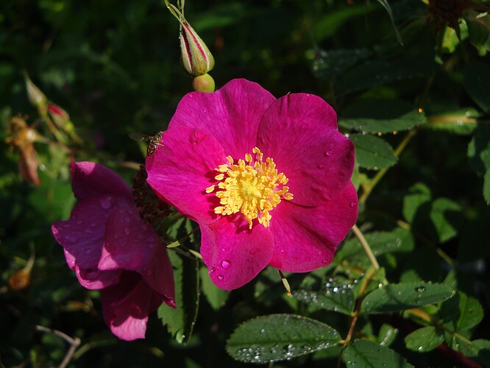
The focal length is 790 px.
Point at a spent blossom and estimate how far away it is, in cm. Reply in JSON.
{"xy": [115, 251], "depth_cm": 19.0}
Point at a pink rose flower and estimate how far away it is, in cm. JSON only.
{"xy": [258, 179], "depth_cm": 20.3}
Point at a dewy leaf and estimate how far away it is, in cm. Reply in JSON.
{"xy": [279, 338], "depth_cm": 20.5}
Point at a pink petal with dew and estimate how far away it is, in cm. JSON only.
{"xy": [307, 146], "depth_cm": 19.7}
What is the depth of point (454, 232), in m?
0.244
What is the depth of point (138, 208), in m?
0.202
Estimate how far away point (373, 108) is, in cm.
22.7
